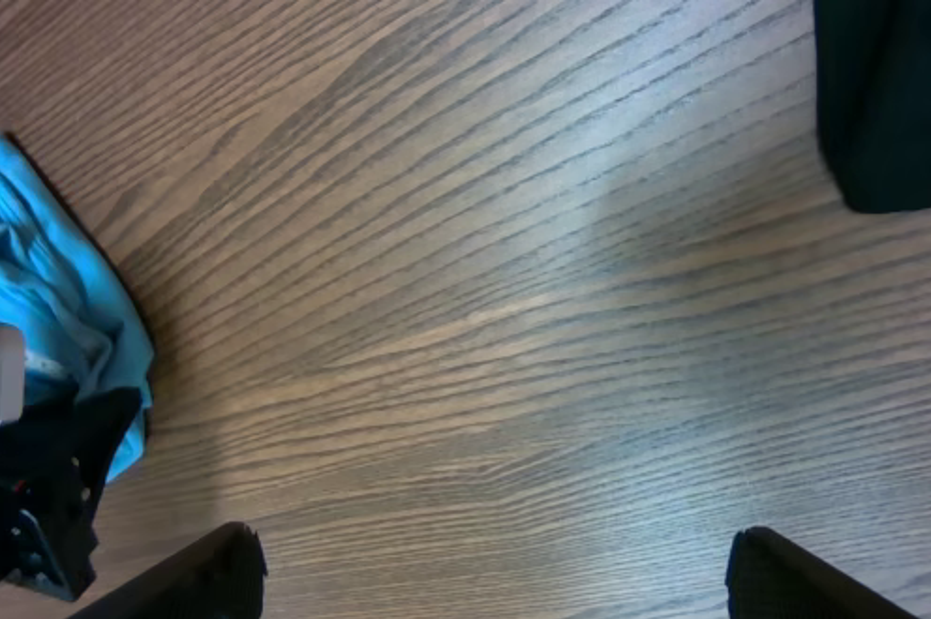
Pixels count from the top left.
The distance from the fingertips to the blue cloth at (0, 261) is 344 mm.
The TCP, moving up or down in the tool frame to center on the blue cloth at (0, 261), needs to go 24 mm down.
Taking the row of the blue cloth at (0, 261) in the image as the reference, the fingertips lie below it.
